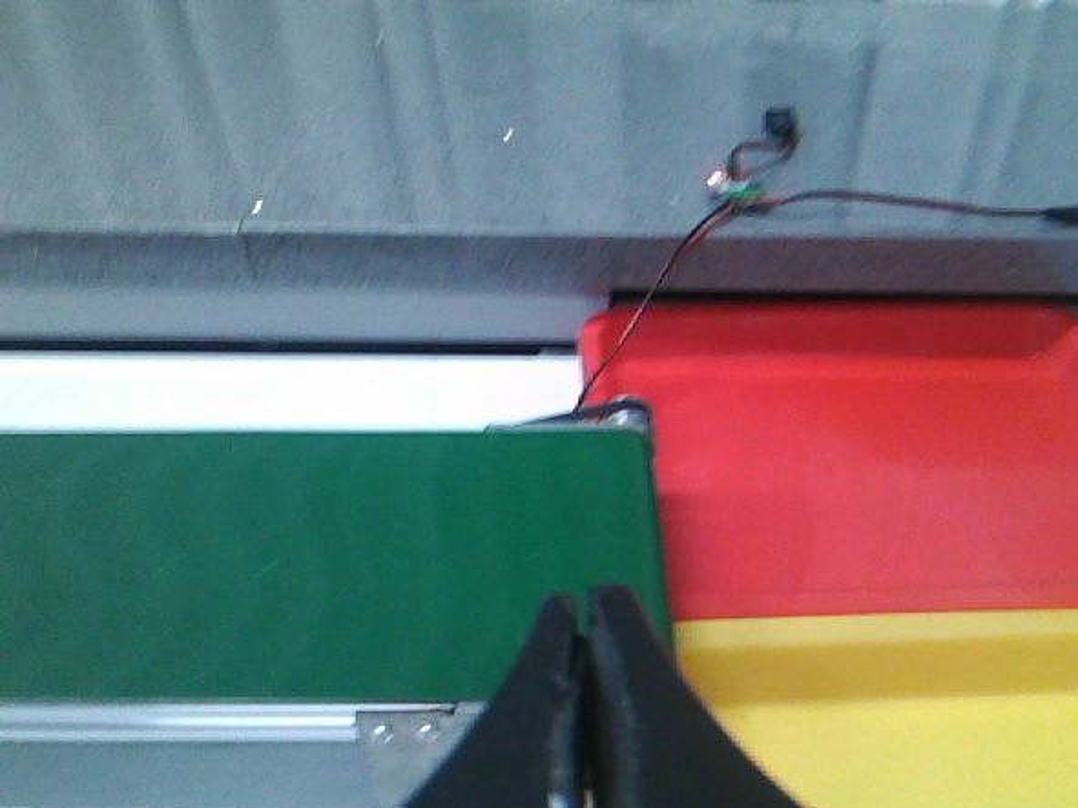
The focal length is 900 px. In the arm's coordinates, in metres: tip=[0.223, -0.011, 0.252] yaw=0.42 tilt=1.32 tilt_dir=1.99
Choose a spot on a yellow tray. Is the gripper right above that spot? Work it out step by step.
Yellow tray: at (978, 743)
Spot straight below the gripper: below the image
Offset right in the image ≈ 0.156 m
Offset up in the image ≈ 0.150 m
Image right, in the arm's axes = (cos(yaw), sin(yaw)) = (cos(0.42), sin(0.42)) = (0.913, 0.408)
Image up, in the arm's axes = (-sin(yaw), cos(yaw)) = (-0.408, 0.913)
Move = offset right · image right + offset up · image up = 0.156 · (0.913, 0.408) + 0.150 · (-0.408, 0.913) = (0.081, 0.201) m
Target = tip + move = (0.223, -0.011) + (0.081, 0.201) = (0.304, 0.190) m
Length of the move = √(0.081² + 0.201²) = 0.217 m
Lined up (within 0.02 m)? 0.217 ≥ 0.02, so no
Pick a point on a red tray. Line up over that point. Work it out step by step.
Red tray: at (865, 456)
Spot straight below the gripper: below the image
Offset right in the image ≈ 0.158 m
Offset up in the image ≈ 0.334 m
Image right, in the arm's axes = (cos(yaw), sin(yaw)) = (cos(0.42), sin(0.42)) = (0.913, 0.408)
Image up, in the arm's axes = (-sin(yaw), cos(yaw)) = (-0.408, 0.913)
Move = offset right · image right + offset up · image up = 0.158 · (0.913, 0.408) + 0.334 · (-0.408, 0.913) = (0.008, 0.369) m
Target = tip + move = (0.223, -0.011) + (0.008, 0.369) = (0.231, 0.358) m
Length of the move = √(0.008² + 0.369²) = 0.369 m
Lined up to begin with (within 0.02 m)? 0.369 ≥ 0.02, so no
